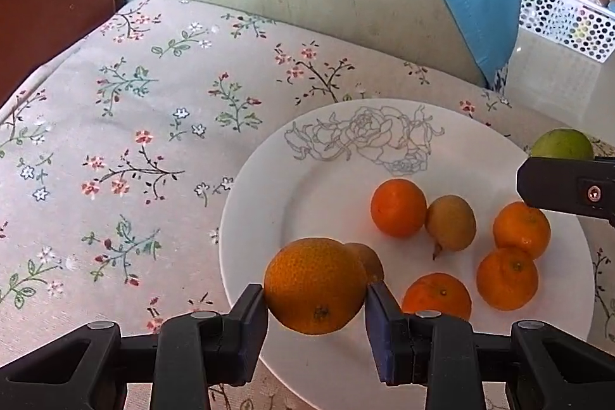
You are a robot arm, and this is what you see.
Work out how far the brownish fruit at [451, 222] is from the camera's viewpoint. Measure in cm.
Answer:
23.2
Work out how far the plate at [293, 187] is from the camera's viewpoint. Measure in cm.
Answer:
25.5
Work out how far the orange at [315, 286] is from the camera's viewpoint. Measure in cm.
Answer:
13.5
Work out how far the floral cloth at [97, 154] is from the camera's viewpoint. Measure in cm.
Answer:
26.1
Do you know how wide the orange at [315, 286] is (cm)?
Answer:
3.1
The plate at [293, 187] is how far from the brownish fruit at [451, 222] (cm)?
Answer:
8.6
